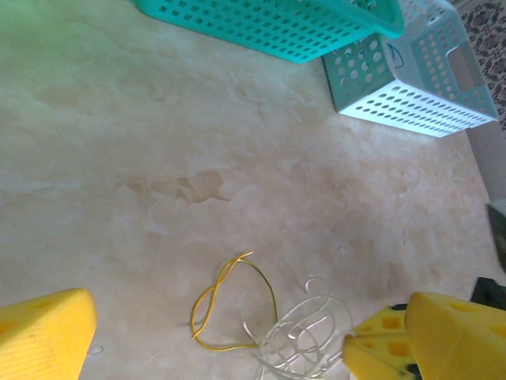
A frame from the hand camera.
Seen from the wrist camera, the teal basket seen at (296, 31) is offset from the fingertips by 4.2 centimeters right.
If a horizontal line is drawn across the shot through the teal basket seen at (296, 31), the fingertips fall below it.
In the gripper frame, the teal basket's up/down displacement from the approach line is 8.0 centimeters up.
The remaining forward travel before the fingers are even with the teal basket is 25.0 centimeters.
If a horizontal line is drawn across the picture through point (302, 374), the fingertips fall above it.
